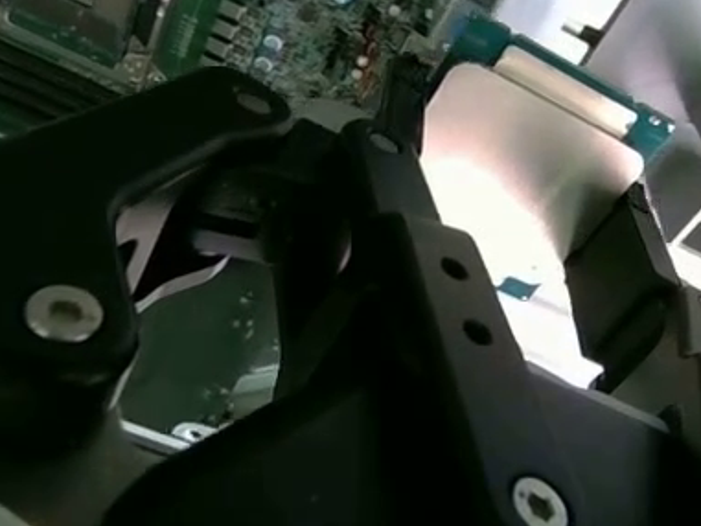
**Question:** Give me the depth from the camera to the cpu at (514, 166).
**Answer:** Around 5.7 inches.

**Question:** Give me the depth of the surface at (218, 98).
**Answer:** Around 4.3 inches.

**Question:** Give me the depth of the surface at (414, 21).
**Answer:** Around 12.9 inches.

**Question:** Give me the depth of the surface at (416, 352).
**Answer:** Around 3.1 inches.

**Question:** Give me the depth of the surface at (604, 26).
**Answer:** Around 13.0 inches.

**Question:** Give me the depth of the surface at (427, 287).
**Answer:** Around 3.4 inches.

